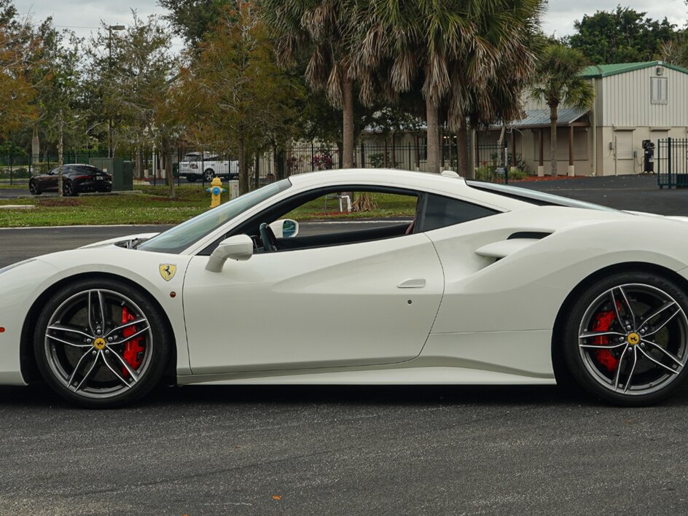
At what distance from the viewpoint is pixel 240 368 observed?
19.6ft

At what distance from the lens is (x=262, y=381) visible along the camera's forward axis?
19.7 feet

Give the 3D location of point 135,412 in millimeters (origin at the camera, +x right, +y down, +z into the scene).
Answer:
(-1130, 834, 5994)

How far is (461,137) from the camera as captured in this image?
30739 millimetres

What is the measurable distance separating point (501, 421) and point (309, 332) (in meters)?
1.12

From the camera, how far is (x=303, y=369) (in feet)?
19.7

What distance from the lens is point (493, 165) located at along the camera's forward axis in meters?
55.2

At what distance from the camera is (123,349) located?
6009 mm

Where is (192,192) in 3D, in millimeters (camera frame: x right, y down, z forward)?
(-6276, -2723, 45846)

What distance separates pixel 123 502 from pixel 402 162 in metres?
56.8

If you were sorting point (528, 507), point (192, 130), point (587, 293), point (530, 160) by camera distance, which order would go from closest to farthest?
point (528, 507), point (587, 293), point (192, 130), point (530, 160)

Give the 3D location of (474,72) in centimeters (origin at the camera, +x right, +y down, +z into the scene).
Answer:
(311, -443, 2649)

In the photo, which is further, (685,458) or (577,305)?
(577,305)

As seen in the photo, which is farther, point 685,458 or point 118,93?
point 118,93

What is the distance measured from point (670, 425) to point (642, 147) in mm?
55590

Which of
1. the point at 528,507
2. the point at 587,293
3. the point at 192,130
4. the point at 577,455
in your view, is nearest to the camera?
the point at 528,507

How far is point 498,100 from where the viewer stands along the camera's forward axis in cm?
2937

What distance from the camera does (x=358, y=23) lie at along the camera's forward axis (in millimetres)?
27201

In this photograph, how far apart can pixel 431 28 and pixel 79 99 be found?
3094cm

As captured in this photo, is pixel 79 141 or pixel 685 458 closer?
pixel 685 458

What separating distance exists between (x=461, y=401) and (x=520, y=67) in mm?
22908

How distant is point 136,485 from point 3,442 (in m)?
1.09

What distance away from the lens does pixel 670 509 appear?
4206 mm
